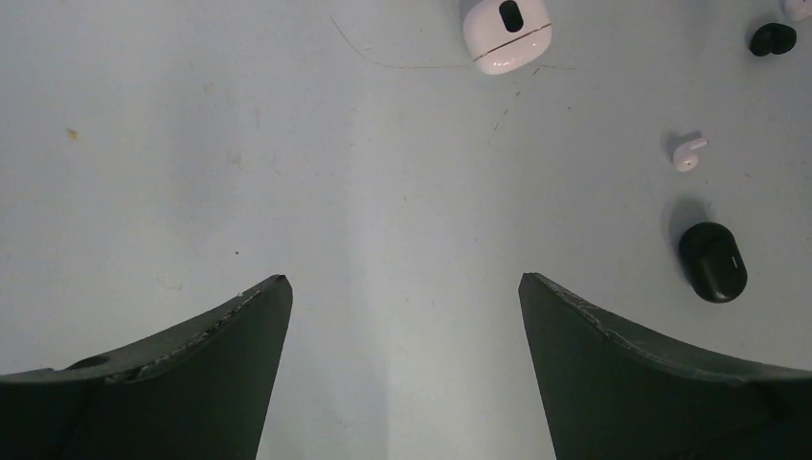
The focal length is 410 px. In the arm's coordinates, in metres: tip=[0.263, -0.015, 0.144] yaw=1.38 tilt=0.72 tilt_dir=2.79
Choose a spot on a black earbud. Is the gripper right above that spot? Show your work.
Black earbud: at (774, 40)
Where the gripper would land: (379, 227)
Error right in the image ~ 0.284 m
Error up in the image ~ 0.128 m
Image right, in the arm's axes = (cos(yaw), sin(yaw)) = (cos(1.38), sin(1.38)) = (0.190, 0.982)
Image up, in the arm's axes = (-sin(yaw), cos(yaw)) = (-0.982, 0.190)
Move = error right * image right + error up * image up = 0.284 * (0.190, 0.982) + 0.128 * (-0.982, 0.190) = (-0.072, 0.303) m
New position = tip + move = (0.263, -0.015) + (-0.072, 0.303) = (0.191, 0.288) m
Distance to move = sqrt((-0.072)**2 + 0.303**2) = 0.311 m
Lined up (within 0.02 m)? 0.311 >= 0.02, so no
